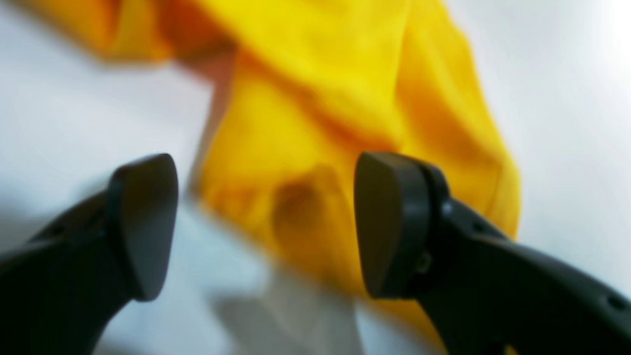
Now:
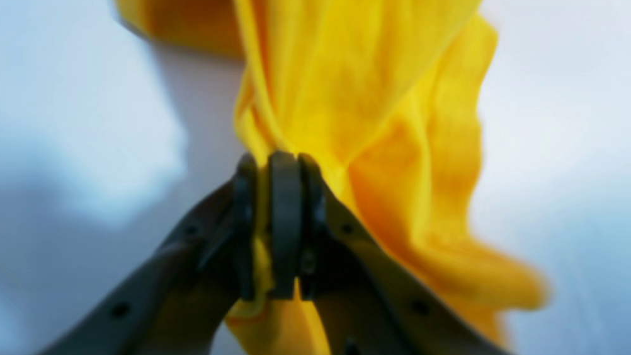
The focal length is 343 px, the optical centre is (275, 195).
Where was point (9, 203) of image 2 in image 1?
out of view
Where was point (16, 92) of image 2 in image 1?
out of view
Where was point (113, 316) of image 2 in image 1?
on the gripper
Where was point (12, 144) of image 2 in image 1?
out of view
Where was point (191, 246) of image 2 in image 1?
on the gripper
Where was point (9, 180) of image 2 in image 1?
out of view
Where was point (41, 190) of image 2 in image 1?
out of view
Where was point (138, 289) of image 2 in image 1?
on the gripper
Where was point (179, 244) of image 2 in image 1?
on the gripper
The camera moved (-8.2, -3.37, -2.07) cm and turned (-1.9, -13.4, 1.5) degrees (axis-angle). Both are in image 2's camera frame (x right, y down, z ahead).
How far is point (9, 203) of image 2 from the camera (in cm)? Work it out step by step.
In image 1: out of view, so can't triangulate
Depth by eye ≈ 14.3 cm
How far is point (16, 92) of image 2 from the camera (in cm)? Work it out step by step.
In image 1: out of view, so can't triangulate
Depth by eye ≈ 15.7 cm
